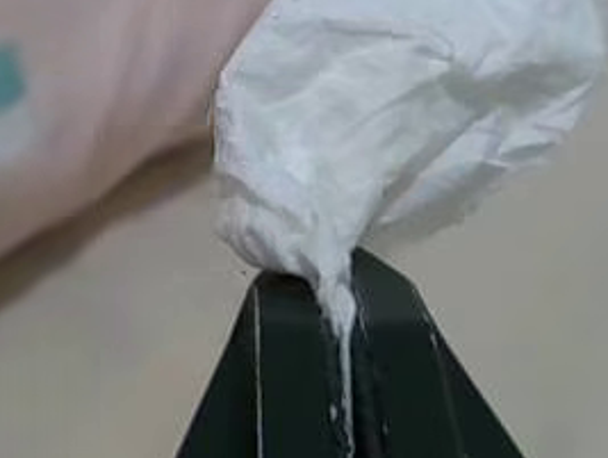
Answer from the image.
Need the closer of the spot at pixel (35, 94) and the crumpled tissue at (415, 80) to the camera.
The crumpled tissue at (415, 80).
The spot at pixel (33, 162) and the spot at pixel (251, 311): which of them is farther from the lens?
The spot at pixel (33, 162).
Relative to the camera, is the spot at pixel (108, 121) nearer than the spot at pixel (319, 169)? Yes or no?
No.
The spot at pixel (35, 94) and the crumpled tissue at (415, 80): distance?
About 22 cm.
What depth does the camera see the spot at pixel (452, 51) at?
About 11 cm.
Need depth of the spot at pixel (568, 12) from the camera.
About 12 cm.
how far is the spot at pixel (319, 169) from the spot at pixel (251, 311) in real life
About 2 cm.
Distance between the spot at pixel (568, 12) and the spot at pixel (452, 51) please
About 2 cm.
